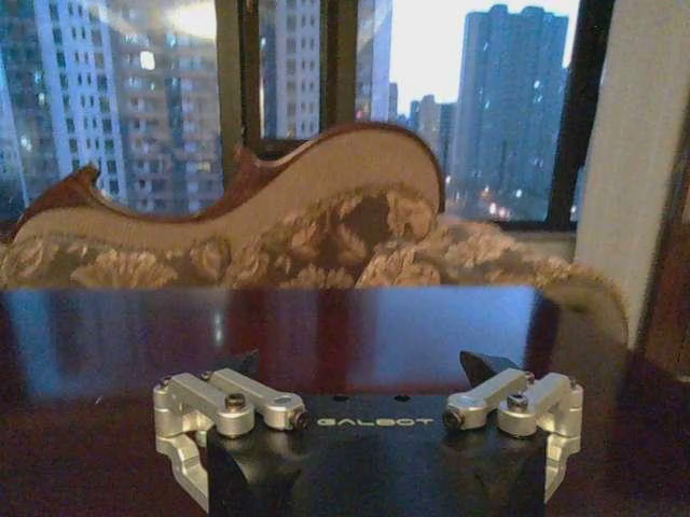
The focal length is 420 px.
ok so the point at (437, 19) and the point at (99, 273), which one is further away from the camera in this shot
Answer: The point at (437, 19), it's more distant.
How far is the point at (369, 75) from where the picture was taken?
Answer: 2.24 m from the camera.
What distance separates the point at (33, 177) from the point at (437, 19)?
Answer: Looks like 2.28 m.
How far off is the point at (164, 56) from whoever took this picture?
Answer: 2.13 m or so.
Is the separation between the point at (33, 177) and the camera under 5 m? Write 1 for yes and 0 for no.
Answer: 1
What's the z-distance of the point at (69, 257) from the camera?
Answer: About 1.31 m from the camera.
distance camera the point at (152, 82)
Answer: 2.15 m.
I'm wondering how far the point at (99, 273) is from the point at (152, 82).
Answer: That's roughly 1.28 m.
